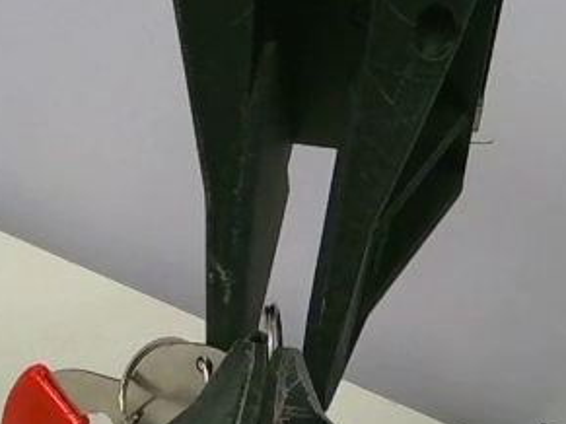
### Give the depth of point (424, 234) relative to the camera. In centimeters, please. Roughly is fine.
Roughly 19 centimeters

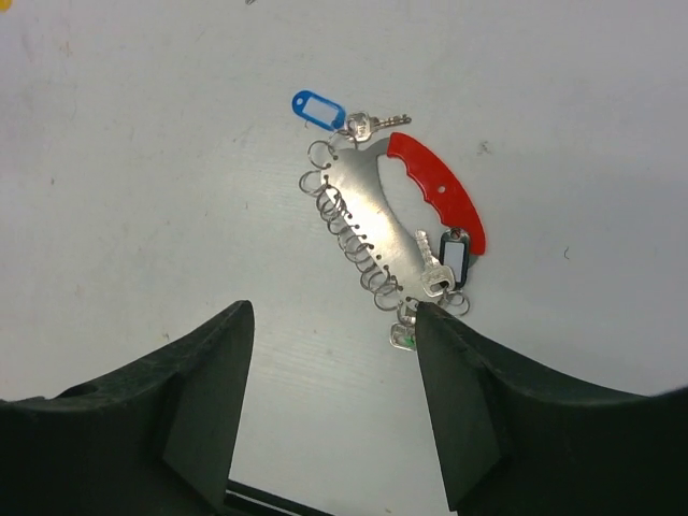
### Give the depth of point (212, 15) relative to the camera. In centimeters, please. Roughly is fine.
Roughly 37 centimeters

